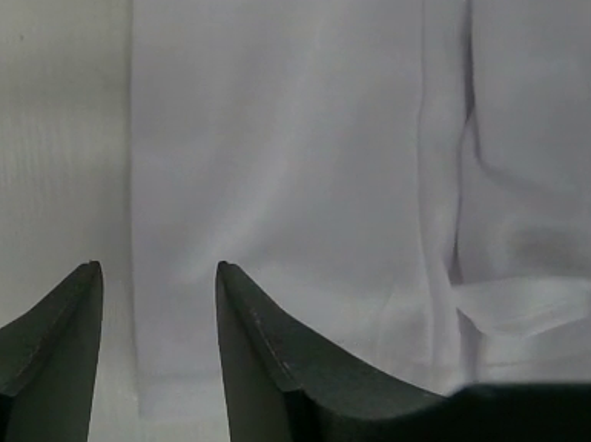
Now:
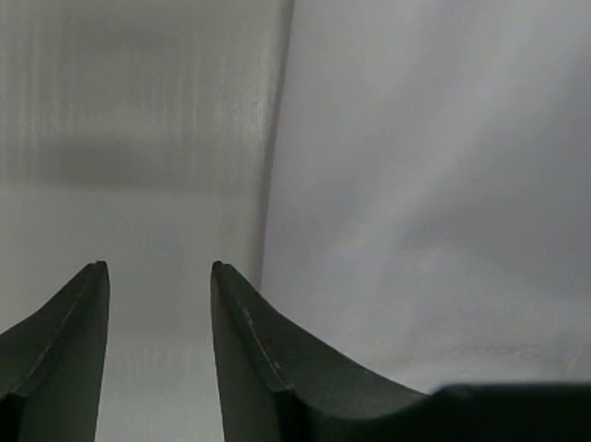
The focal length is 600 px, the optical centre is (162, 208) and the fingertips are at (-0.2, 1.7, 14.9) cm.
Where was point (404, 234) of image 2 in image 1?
[243, 254]
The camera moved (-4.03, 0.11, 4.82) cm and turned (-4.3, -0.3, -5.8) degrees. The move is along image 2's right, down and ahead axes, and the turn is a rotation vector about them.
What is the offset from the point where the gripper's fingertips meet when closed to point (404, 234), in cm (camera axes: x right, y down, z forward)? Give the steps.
Match in image 1: (243, 254)
Lens distortion: small
With the camera's turn undone = (243, 254) rotated by (4.3, 0.3, 5.8) degrees = (243, 217)
Disparity in x = 243 − 404 = -161 px
Pixels from centre = 243 − 162 = 81 px
Depth = (focal length × move right − pixels from centre × move ahead) ÷ disparity = (600 × (-4.03) − 81 × 4.82) ÷ (-161) = (-2418 − 390.42) ÷ (-161) = -2808.42 ÷ (-161) = 17.4 cm
Right of the camera = (x − centre x) × depth ÷ focal length = (404 − 162) × 17.4 ÷ 600 = 7.0 cm
Down from the camera = (y − centre y) × depth ÷ focal length = (234 − 208) × 17.4 ÷ 600 = 0.8 cm
From the fingertips = (right, down, depth) − fingertips = (7.0, 0.8, 17.4) − (-0.2, 1.7, 14.9) = (7.2, -0.9, 2.5) cm
Between the fingers? no
